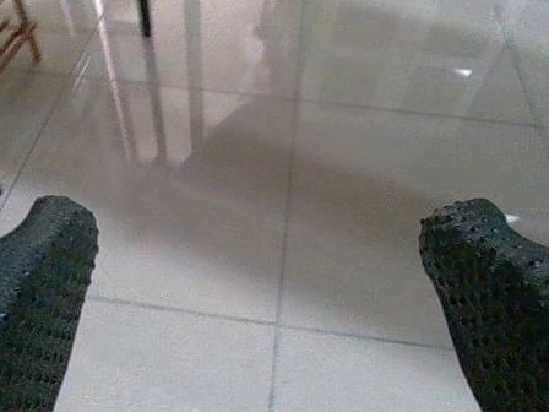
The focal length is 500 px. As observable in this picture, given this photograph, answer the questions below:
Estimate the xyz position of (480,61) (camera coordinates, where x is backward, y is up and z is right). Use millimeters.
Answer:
(-1085, 307, 436)

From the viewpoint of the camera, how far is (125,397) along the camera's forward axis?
0.660 metres

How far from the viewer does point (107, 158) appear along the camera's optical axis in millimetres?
888

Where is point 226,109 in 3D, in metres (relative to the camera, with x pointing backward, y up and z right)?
(-0.972, 0.190, -0.096)

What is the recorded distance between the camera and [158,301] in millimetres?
744

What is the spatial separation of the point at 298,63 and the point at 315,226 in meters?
0.403

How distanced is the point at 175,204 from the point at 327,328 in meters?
0.321

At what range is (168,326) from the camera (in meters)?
0.723

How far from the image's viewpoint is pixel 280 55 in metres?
1.070

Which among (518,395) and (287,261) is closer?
(518,395)

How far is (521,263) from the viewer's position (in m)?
0.073

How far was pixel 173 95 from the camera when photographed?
3.250 feet

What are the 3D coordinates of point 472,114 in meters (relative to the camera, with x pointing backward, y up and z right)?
(-0.994, 0.178, 0.381)

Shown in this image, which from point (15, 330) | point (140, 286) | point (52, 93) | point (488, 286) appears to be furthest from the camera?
point (52, 93)

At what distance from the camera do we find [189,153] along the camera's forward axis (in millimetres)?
906

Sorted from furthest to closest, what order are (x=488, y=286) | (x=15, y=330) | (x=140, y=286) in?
1. (x=140, y=286)
2. (x=488, y=286)
3. (x=15, y=330)

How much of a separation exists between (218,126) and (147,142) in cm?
13.9

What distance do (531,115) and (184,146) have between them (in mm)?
671

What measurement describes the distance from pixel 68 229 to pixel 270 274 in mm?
714

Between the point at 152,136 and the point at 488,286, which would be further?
the point at 152,136

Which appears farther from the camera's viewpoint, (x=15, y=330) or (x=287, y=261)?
(x=287, y=261)

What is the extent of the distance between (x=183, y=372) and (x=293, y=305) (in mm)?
187

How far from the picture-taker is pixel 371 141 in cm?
94.2
